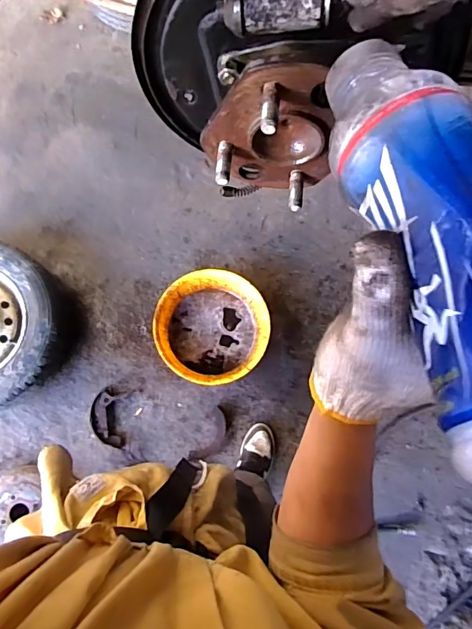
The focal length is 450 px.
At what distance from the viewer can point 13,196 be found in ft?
5.147

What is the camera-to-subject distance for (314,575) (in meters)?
0.343

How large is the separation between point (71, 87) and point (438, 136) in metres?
1.833

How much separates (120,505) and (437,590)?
1.313m

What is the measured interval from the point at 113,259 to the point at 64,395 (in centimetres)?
49.5

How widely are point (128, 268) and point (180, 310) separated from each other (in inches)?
9.54

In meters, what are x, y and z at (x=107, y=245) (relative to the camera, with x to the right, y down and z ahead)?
(-0.458, -0.245, 1.573)

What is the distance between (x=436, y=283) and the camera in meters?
0.179

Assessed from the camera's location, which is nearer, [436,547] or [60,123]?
[436,547]

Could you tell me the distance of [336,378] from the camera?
250 mm

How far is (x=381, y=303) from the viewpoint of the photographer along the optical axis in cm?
20.5

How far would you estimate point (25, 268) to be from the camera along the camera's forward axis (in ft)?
4.410

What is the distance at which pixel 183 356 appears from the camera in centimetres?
146.4

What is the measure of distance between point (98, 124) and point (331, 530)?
5.518 ft

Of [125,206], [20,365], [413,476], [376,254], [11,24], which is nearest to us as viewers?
[376,254]

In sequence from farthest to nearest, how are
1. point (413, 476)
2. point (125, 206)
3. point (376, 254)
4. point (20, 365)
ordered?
point (125, 206)
point (413, 476)
point (20, 365)
point (376, 254)

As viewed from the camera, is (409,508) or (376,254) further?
(409,508)

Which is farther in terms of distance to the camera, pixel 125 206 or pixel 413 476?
pixel 125 206

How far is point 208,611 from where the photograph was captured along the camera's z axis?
0.250 meters

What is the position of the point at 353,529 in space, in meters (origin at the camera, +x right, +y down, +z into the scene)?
(0.088, 0.162, 0.338)

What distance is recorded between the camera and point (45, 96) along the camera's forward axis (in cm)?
167.6

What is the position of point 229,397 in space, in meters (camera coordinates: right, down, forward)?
(-0.023, 0.279, 1.491)

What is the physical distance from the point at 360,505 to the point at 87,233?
1.452 meters
